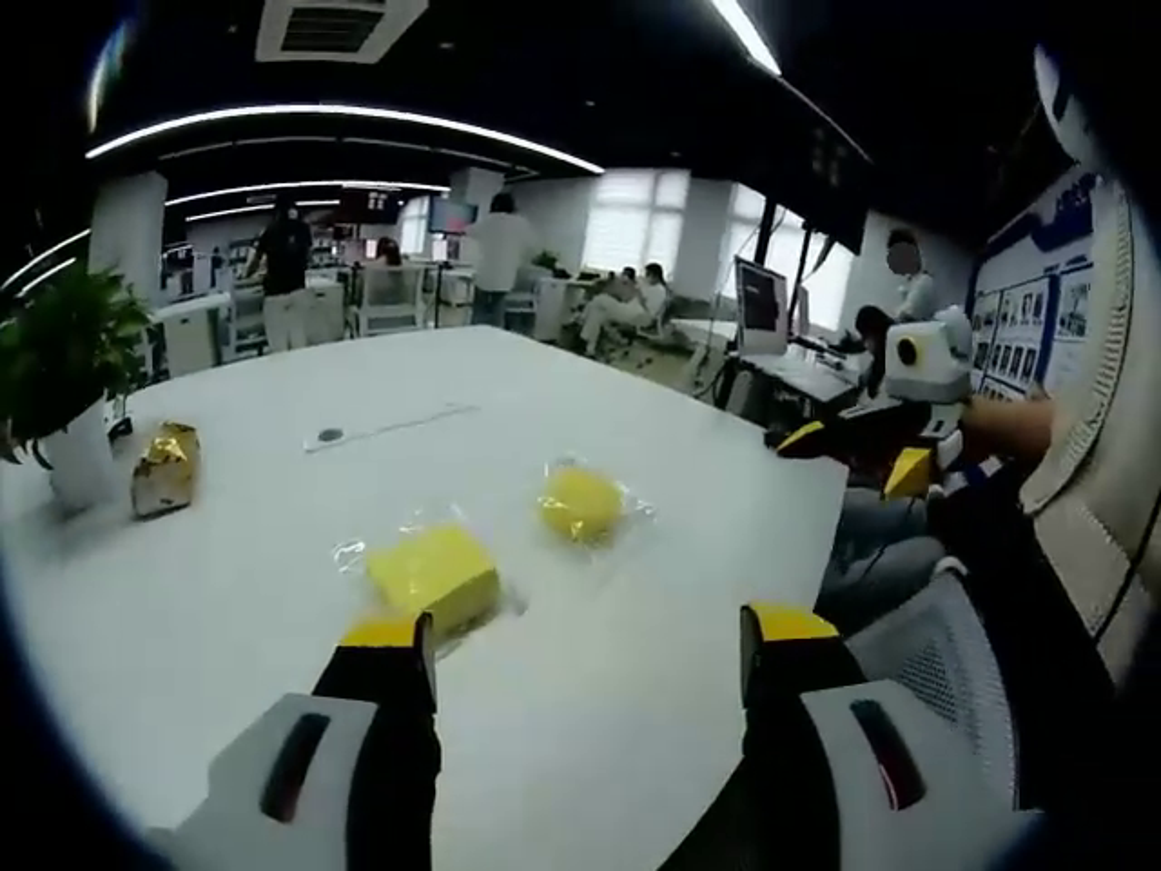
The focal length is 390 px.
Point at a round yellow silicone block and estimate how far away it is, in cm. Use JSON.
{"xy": [583, 499], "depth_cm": 37.8}
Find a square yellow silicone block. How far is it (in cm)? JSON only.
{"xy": [441, 572], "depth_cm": 25.7}
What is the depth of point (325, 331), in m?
2.405
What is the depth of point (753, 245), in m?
4.083
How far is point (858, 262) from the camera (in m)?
3.325
